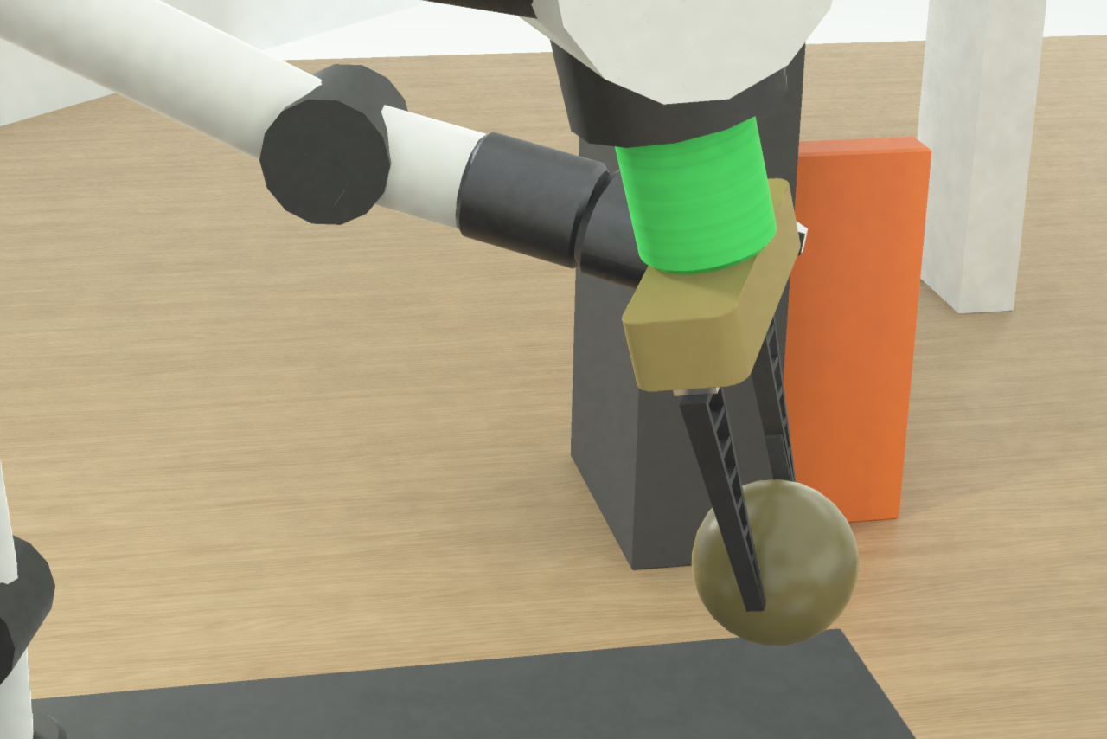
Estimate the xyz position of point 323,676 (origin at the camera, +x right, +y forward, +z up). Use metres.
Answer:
(-0.132, 1.267, -0.177)

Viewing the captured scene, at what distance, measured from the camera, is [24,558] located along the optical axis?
1.111m

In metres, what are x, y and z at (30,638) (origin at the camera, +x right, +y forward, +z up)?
(-0.262, 1.102, -0.135)

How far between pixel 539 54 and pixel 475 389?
7.358 ft

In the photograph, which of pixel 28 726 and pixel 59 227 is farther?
pixel 59 227

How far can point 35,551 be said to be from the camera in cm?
112.3

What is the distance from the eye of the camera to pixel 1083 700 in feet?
8.838

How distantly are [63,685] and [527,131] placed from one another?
254.7 centimetres

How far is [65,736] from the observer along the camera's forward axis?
44.92 inches

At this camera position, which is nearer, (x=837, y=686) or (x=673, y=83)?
(x=673, y=83)

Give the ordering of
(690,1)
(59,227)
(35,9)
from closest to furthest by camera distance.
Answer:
(690,1) < (35,9) < (59,227)

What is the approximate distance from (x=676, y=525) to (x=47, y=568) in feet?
6.233

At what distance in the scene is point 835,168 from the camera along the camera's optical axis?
9.595 ft

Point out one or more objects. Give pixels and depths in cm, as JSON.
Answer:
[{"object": "ball", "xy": [789, 565], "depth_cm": 85.0}]

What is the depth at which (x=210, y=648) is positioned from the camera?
9.072 feet

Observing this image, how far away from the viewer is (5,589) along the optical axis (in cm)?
108.2

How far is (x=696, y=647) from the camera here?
1.307 meters

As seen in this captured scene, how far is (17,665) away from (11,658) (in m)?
0.033
